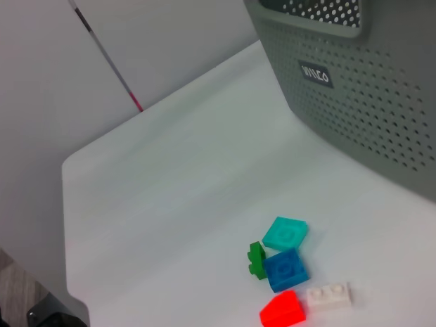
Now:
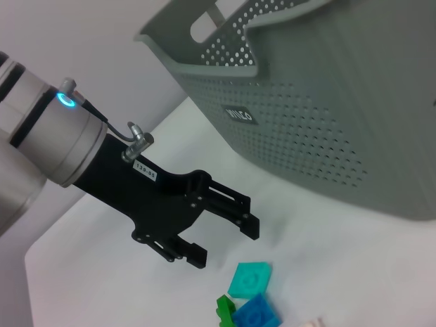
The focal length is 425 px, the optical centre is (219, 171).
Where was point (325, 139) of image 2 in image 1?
[402, 117]
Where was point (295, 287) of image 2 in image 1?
[329, 250]
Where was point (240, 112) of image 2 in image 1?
[318, 71]
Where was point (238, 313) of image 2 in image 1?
[269, 260]
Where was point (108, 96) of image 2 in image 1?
[175, 28]
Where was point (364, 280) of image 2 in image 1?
[400, 260]
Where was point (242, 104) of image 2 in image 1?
[324, 64]
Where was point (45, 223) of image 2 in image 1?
[90, 137]
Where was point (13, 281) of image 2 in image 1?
[49, 184]
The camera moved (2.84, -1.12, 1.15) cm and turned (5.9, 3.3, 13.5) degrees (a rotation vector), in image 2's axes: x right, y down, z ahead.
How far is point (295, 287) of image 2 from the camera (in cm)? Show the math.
Same point in image 1: (329, 250)
Lens distortion: small
Corrected for the turn = (329, 250) rotated by (-5.9, -3.3, -13.5) degrees = (326, 269)
Disparity in x = 326 − 295 = 31 px
Pixels from centre = 326 − 219 = 107 px
Depth = (focal length × move right − pixels from centre × move ahead) ÷ disparity = (425 × 2.84 − 107 × 1.15) ÷ 31 = (1207 − 123.05) ÷ 31 = 1083.95 ÷ 31 = 35.0 cm
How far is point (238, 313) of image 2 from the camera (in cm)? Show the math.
Same point in image 1: (269, 260)
Lens distortion: small
Corrected for the turn = (269, 260) rotated by (-5.9, -3.3, -13.5) degrees = (270, 294)
Disparity in x = 270 − 238 = 32 px
Pixels from centre = 270 − 219 = 51 px
Depth = (focal length × move right − pixels from centre × move ahead) ÷ disparity = (425 × 2.84 − 51 × 1.15) ÷ 32 = (1207 − 58.65) ÷ 32 = 1148.35 ÷ 32 = 35.9 cm
